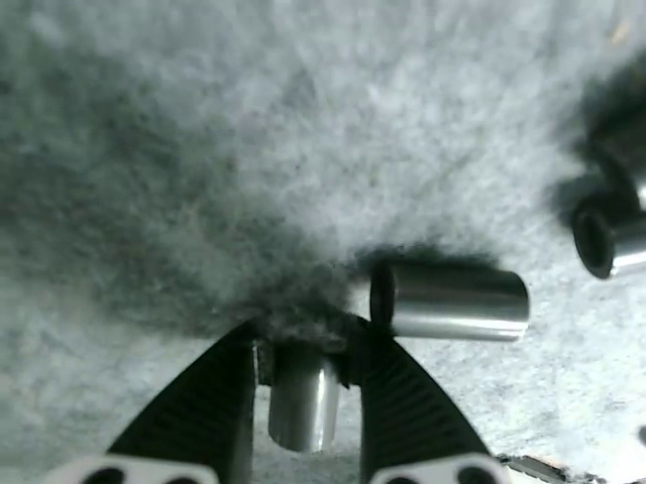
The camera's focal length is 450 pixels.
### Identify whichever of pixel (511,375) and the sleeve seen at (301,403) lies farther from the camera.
Pixel (511,375) is deeper.

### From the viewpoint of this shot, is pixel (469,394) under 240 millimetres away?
Yes

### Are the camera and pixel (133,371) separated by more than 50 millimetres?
Yes

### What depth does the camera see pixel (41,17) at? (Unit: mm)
It's about 67 millimetres away.

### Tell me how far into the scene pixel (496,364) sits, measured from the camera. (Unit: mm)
Estimated at 147 millimetres.

